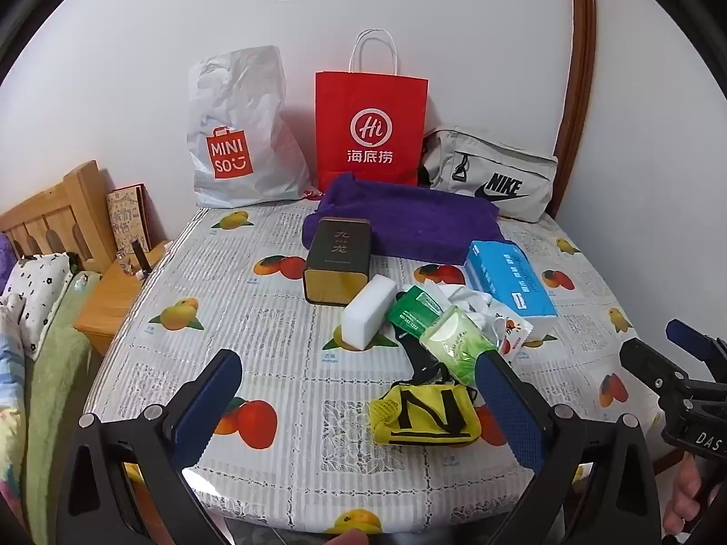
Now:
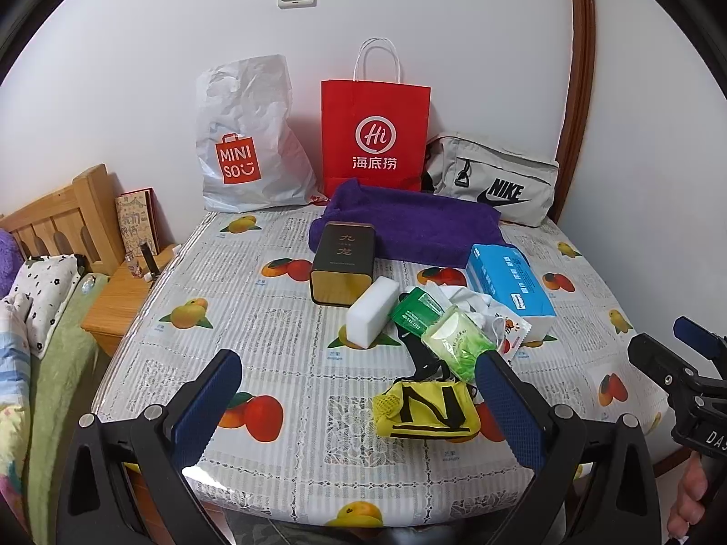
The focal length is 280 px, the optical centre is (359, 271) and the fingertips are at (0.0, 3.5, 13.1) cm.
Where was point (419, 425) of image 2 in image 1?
[418, 431]
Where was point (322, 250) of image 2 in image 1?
[316, 247]
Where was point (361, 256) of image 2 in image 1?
[357, 253]
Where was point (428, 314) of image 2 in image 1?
[426, 314]
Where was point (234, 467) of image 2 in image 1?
[228, 475]
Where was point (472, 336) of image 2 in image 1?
[473, 337]
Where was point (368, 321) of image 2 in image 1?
[364, 322]
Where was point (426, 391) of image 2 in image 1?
[425, 395]
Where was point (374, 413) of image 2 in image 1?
[371, 419]
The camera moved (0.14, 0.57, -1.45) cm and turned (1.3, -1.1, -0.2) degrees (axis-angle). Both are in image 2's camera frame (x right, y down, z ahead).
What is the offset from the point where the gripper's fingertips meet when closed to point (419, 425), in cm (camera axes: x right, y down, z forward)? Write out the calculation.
In image 1: (418, 431)
Lens distortion: too large to triangulate
Depth by eye ≈ 22.6 cm
Right of the camera ≈ 5.6 cm
Down from the camera ≈ 14.2 cm
Offset = (right, down, depth) - fingertips = (5.6, 14.2, 22.6) - (0.0, 3.5, 13.1) = (5.6, 10.7, 9.5) cm
Between the fingers? no
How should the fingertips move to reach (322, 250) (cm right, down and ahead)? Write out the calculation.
In image 1: (316, 247)
Lens distortion: small
Without the rotation = (316, 247) rotated by (-1.3, 1.1, 0.2) degrees = (322, 253)
Shift in y = 253 - 250 = 3 px, too small to triangulate
Depth by eye ≈ 37.6 cm
Right of the camera = (x - centre x) · depth / focal length = (322 - 359) · 37.6 / 280 = -5.0 cm
Down from the camera = (y - centre y) · depth / focal length = (250 - 271) · 37.6 / 280 = -2.8 cm
Offset = (right, down, depth) - fingertips = (-5.0, -2.8, 37.6) - (0.0, 3.5, 13.1) = (-5.0, -6.3, 24.5) cm
Between the fingers? no
